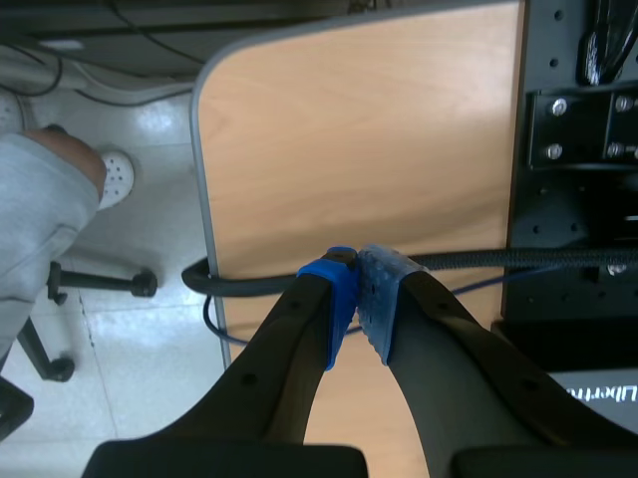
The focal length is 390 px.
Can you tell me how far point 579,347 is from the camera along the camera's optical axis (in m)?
0.285

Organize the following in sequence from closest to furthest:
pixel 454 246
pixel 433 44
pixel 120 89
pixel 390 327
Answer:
pixel 390 327 → pixel 433 44 → pixel 454 246 → pixel 120 89

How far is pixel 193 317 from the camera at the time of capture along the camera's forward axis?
106.3cm

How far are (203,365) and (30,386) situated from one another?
1.691 ft

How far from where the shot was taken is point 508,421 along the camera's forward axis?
61mm

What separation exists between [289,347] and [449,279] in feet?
0.881

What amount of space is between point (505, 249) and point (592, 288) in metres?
0.100

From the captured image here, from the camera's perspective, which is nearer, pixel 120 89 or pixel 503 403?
pixel 503 403

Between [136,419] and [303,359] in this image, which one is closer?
[303,359]

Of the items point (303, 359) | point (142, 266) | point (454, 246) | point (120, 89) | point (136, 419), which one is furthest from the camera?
point (136, 419)

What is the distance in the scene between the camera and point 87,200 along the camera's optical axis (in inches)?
22.23

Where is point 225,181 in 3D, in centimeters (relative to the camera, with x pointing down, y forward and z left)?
(-5.0, 29.9, 7.4)

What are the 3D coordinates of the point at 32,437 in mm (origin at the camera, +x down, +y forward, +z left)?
(578, 1174, 877)

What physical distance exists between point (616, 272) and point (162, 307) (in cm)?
101.3

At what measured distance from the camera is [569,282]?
1.028 feet

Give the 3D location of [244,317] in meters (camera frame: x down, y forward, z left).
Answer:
(0.059, 0.330, 0.065)

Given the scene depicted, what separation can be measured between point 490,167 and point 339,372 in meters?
0.211

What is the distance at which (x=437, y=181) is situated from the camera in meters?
0.299

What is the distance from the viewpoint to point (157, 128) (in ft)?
3.076

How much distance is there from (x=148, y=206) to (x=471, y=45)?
2.946ft

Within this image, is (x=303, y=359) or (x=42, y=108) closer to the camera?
(x=303, y=359)

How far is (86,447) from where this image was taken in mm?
1183

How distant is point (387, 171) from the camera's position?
11.71 inches
